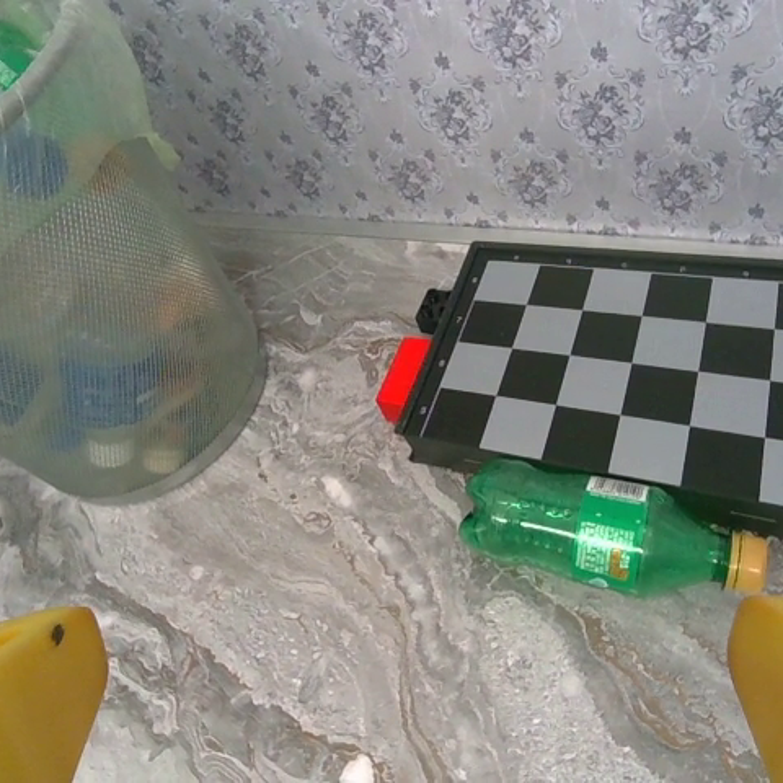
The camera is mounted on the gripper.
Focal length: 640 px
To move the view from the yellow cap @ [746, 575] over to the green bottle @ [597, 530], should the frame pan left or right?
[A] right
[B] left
[B] left
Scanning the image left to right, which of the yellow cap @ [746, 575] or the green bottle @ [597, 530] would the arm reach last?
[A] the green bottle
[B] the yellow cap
[B] the yellow cap
